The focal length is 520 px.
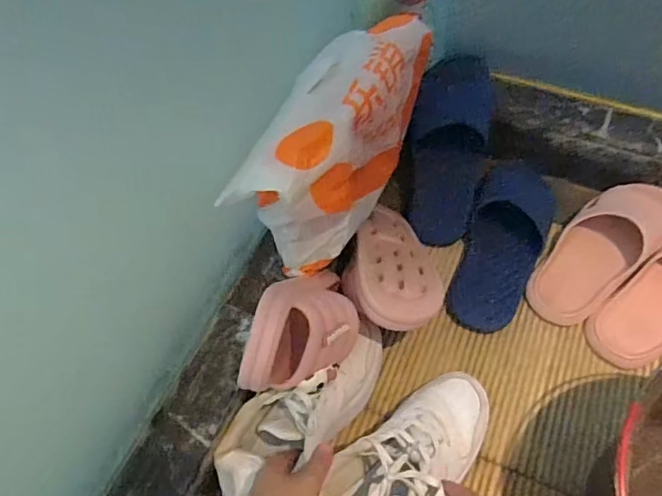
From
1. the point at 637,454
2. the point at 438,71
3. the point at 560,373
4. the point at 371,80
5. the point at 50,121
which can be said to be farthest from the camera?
the point at 438,71

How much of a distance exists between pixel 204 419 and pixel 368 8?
484 millimetres

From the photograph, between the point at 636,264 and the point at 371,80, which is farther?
the point at 636,264

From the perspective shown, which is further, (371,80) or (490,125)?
(490,125)

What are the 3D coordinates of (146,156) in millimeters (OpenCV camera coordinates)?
(-181, -90, 512)

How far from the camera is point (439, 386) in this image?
582 millimetres

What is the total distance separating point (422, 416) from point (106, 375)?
1.056 feet

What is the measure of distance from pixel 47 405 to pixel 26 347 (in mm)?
59

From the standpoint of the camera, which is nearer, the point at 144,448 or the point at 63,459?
the point at 63,459

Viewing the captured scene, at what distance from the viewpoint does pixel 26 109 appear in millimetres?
416

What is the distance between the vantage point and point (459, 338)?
0.667 m

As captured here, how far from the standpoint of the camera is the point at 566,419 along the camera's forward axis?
1.997 ft

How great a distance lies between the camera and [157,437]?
0.528 metres

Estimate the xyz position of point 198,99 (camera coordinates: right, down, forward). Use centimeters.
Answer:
(-13.8, -15.5, 54.4)

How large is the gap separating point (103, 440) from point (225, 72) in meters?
0.390

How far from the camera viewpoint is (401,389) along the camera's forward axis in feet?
2.112

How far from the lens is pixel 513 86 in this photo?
2.308 ft

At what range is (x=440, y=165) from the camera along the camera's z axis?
74.1 centimetres

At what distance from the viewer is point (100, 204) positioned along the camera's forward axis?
477 millimetres

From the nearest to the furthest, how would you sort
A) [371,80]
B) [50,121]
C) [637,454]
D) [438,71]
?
[50,121]
[371,80]
[637,454]
[438,71]

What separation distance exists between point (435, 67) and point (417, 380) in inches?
16.75

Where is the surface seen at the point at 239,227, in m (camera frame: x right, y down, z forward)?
(-0.104, -0.023, 0.592)

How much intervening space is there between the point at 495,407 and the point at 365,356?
17.1 centimetres
